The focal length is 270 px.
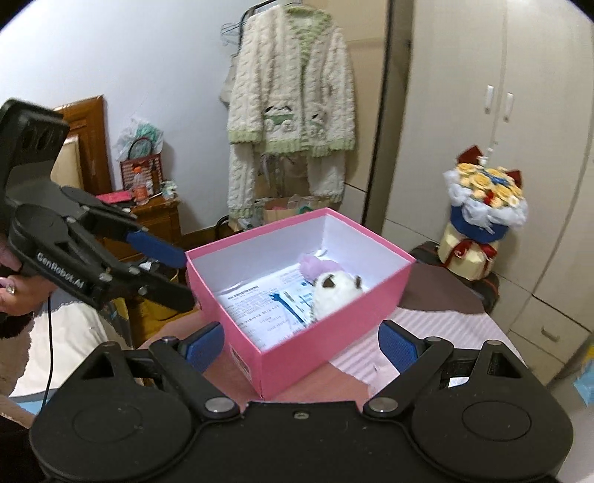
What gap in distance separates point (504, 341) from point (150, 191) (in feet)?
4.67

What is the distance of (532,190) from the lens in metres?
0.66

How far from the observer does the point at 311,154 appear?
1121 mm

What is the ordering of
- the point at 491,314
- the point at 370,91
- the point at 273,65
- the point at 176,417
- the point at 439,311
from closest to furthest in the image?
the point at 176,417, the point at 439,311, the point at 273,65, the point at 491,314, the point at 370,91

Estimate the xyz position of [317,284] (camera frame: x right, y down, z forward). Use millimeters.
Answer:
(24, 30, 400)

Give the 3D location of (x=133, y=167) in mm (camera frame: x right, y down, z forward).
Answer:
(-856, -492, 1171)

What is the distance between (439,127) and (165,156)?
1351 millimetres

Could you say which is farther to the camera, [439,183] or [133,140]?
[133,140]

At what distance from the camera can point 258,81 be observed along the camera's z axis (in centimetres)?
84.0

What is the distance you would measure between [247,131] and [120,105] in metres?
0.81

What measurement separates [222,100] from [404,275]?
146.3 centimetres

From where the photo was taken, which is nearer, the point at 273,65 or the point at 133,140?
the point at 273,65

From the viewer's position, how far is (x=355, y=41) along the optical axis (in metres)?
0.95

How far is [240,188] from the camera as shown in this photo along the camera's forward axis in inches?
43.54

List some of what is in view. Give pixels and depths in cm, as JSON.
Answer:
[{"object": "white plush cat", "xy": [336, 288], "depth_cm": 37.7}, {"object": "knitted cardigan", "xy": [293, 93], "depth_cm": 92.0}, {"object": "lilac plush", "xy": [316, 266], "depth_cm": 45.6}, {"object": "flower bouquet", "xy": [486, 201], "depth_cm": 59.3}, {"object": "open pink box", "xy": [297, 353], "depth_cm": 30.1}]

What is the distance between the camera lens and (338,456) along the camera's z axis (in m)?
0.04

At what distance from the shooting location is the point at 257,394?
326 millimetres

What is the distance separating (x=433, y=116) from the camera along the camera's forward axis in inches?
32.06
